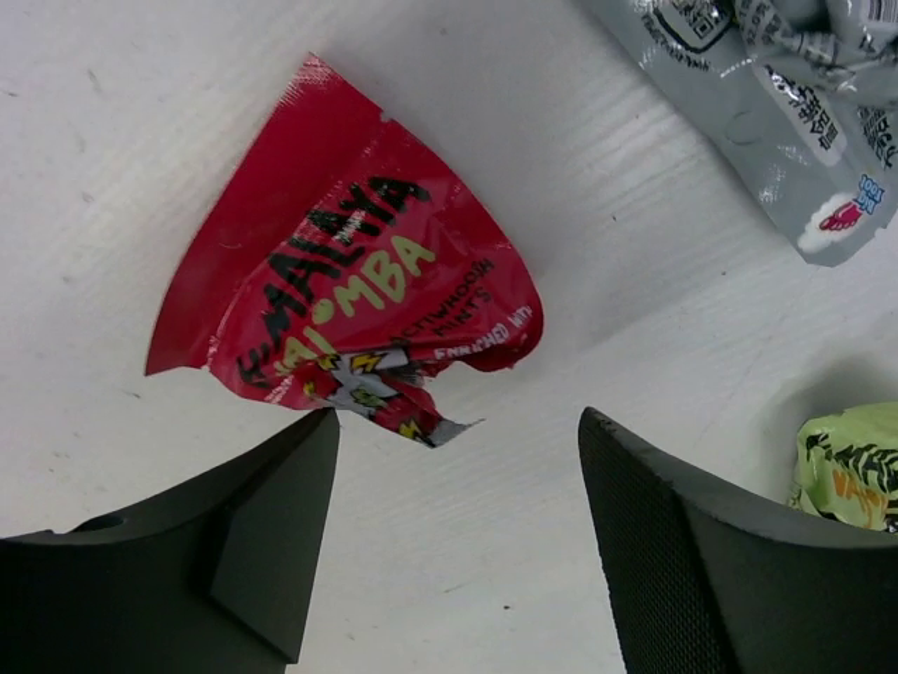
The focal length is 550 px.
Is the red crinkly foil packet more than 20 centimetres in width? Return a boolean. false
